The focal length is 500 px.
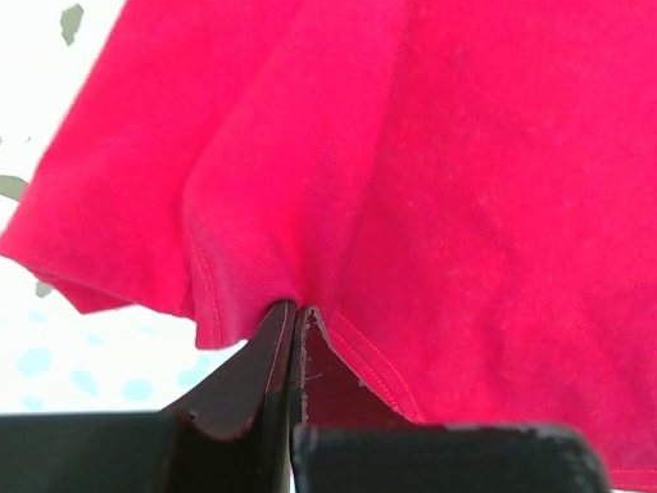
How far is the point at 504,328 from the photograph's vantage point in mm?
231

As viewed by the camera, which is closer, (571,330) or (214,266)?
(214,266)

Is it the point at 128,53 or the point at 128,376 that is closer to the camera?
the point at 128,53

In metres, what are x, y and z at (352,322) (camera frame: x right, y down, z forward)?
(0.011, 0.035, 0.230)

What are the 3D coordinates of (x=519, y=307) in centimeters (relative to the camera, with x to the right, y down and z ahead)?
(8.7, 2.8, 22.9)

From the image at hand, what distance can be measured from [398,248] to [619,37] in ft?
0.437

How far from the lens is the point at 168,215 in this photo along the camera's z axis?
211 millimetres

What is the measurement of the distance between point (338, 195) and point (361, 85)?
4.6 cm

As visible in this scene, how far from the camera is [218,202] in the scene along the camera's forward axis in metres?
0.196

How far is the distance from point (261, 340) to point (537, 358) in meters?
0.168

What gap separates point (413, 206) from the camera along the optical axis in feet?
0.735

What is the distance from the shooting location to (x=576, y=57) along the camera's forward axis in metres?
0.216

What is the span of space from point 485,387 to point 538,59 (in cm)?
14.9

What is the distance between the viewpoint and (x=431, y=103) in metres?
0.218

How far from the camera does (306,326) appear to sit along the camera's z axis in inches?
4.76

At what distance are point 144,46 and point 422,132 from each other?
123 mm

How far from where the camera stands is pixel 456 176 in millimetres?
222

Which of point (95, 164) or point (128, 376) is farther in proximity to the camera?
point (128, 376)

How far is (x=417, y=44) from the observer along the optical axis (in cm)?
21.4

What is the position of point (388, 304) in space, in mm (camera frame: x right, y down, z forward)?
(27, 26, 230)

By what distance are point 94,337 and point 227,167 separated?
0.347ft
